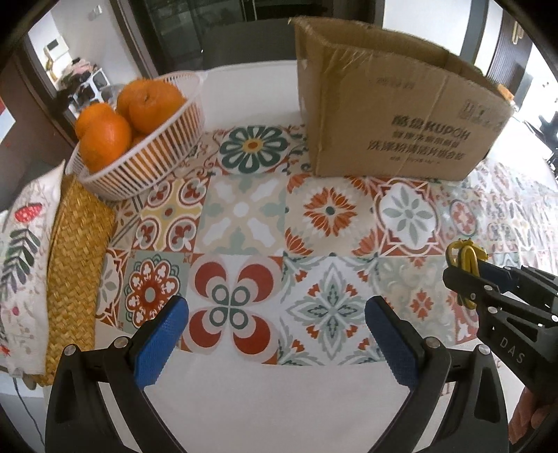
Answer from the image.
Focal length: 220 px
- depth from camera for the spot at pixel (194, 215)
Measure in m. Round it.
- 0.23 metres.
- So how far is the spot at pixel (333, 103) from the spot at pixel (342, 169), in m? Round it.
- 0.09 metres.
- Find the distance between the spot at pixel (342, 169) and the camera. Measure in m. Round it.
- 0.22 metres.
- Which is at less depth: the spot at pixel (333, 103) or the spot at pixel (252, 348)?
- The spot at pixel (333, 103).
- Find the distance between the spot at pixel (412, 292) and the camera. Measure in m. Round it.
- 0.17 metres.
